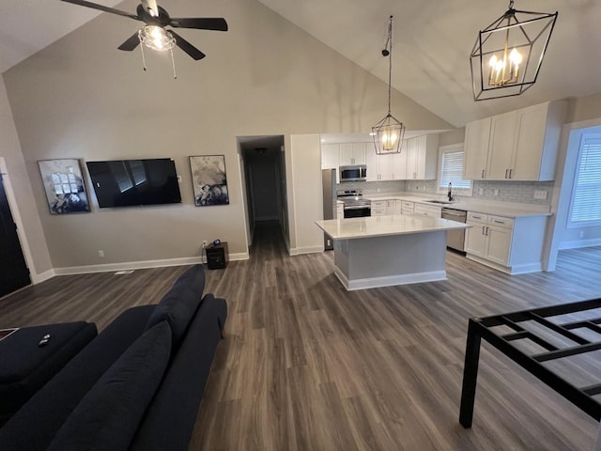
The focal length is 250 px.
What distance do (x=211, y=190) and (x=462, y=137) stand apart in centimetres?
514

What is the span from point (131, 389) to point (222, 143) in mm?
4212

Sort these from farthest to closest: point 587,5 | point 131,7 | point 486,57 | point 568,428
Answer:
point 131,7 > point 486,57 > point 587,5 > point 568,428

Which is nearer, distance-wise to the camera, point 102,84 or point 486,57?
point 486,57

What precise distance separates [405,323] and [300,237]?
9.36 feet

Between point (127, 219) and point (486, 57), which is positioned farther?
point (127, 219)

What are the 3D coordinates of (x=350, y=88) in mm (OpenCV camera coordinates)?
(959, -2607, 4750)

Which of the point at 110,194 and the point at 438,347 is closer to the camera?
the point at 438,347

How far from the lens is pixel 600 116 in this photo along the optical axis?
3105 millimetres

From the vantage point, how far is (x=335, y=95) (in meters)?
4.75

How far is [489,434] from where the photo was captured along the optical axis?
5.17ft

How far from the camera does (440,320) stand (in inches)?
108

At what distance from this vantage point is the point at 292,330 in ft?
8.84

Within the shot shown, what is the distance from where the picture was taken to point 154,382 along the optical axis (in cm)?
120

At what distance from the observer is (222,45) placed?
14.1 ft

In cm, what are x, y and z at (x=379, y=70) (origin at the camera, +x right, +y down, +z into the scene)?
(145, -282, 455)

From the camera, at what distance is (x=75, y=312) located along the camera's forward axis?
3266 mm

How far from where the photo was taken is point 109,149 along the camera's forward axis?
4348mm

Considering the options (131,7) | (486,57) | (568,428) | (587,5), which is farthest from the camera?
(131,7)

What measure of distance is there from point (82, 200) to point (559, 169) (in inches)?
300

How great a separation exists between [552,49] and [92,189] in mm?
6878

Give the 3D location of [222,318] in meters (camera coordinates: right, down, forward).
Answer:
(-0.76, 0.91, 2.41)

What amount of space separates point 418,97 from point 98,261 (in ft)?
22.6
